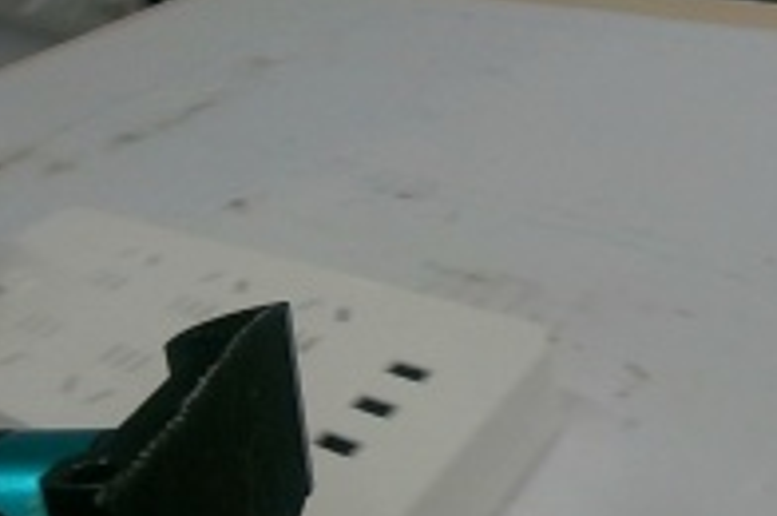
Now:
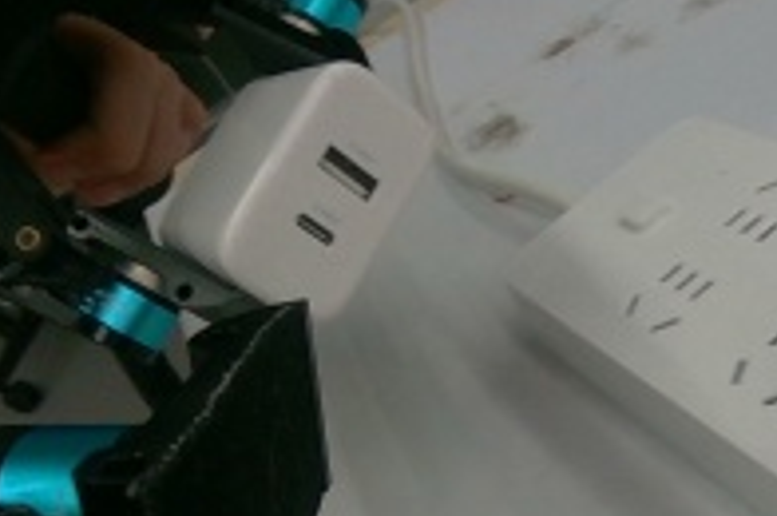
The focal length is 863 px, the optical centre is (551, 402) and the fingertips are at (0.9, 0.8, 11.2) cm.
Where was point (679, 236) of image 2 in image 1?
[40, 293]
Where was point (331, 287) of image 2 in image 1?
out of view
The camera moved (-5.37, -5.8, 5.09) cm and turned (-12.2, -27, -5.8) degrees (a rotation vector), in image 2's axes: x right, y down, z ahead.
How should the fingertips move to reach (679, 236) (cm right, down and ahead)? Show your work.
Match in image 1: (40, 293)
Lens distortion: small
With the camera's turn undone = (40, 293) rotated by (12.2, 27, 5.8) degrees = (505, 97)
Disparity in x = 505 - 679 = -174 px
Pixels from centre = 505 - 551 = -46 px
Depth = (focal length * move right - pixels from centre * move ahead) / disparity = (863 * (-5.37) - (-46) * 5.09) / (-174) = (-4634.31 - (-234.14)) / (-174) = -4400.17 / (-174) = 25.3 cm
Right of the camera = (x - centre x) * depth / focal length = (679 - 551) * 25.3 / 863 = 3.8 cm
Down from the camera = (y - centre y) * depth / focal length = (236 - 402) * 25.3 / 863 = -4.9 cm
Offset = (right, down, depth) - fingertips = (3.8, -4.9, 25.3) - (0.9, 0.8, 11.2) = (2.9, -5.7, 14.1) cm
Between the fingers? no
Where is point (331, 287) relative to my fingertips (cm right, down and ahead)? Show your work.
Match in image 1: out of view, so can't triangulate
Depth ~ 16.5 cm
Right of the camera = (x - centre x) * depth / focal length = (331 - 551) * 16.5 / 863 = -4.2 cm
Down from the camera = (y - centre y) * depth / focal length = (287 - 402) * 16.5 / 863 = -2.2 cm
Offset = (right, down, depth) - fingertips = (-4.2, -2.2, 16.5) - (0.9, 0.8, 11.2) = (-5.1, -3.0, 5.3) cm
Between the fingers? no
